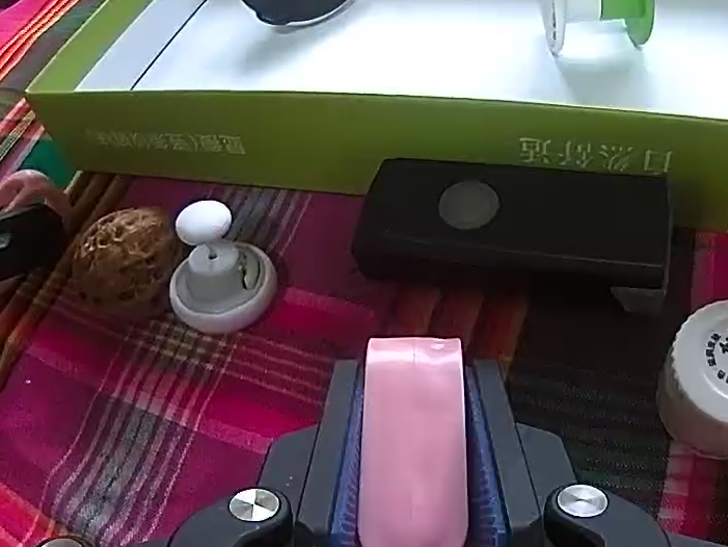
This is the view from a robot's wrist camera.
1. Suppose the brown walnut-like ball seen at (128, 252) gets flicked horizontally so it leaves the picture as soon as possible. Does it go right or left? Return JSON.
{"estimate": "left"}
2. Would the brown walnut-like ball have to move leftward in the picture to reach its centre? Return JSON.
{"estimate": "no"}
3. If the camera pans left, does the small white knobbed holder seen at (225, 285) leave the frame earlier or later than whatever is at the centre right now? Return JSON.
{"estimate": "later"}
